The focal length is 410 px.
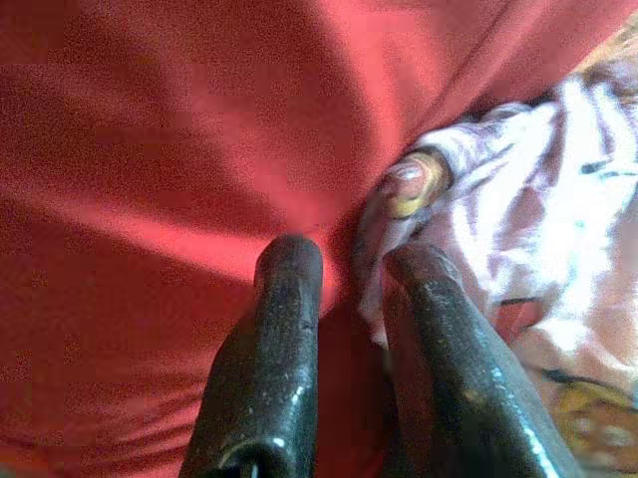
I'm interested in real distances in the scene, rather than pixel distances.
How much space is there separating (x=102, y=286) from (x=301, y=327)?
0.326 ft

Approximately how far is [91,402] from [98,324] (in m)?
0.070

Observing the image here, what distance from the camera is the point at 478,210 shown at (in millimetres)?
328

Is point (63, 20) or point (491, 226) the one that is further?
point (491, 226)

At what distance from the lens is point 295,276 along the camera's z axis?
0.257 feet

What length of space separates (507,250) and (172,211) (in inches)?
10.55

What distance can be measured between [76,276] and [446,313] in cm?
11.5

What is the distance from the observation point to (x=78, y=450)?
0.228 metres

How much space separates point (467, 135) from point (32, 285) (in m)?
0.342

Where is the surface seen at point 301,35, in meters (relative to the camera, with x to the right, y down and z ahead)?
(-0.005, -0.057, 0.110)

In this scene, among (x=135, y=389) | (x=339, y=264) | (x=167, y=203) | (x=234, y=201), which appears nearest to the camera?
(x=167, y=203)

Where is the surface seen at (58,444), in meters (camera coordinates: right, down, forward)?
(-0.140, 0.110, 0.216)

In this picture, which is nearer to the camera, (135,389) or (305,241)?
(305,241)

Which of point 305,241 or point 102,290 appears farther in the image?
point 102,290

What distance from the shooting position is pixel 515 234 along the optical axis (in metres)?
0.318

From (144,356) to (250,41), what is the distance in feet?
0.493

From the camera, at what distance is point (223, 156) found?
126 millimetres

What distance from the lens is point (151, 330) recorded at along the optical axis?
17.4cm

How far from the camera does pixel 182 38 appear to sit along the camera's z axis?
0.091 metres

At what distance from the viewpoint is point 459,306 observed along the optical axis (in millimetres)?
68

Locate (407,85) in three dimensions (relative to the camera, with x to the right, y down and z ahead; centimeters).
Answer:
(4.2, -7.3, 18.9)

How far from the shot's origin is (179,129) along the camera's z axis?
10.7 cm

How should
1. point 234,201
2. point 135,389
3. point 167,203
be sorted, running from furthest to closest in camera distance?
point 135,389 → point 234,201 → point 167,203
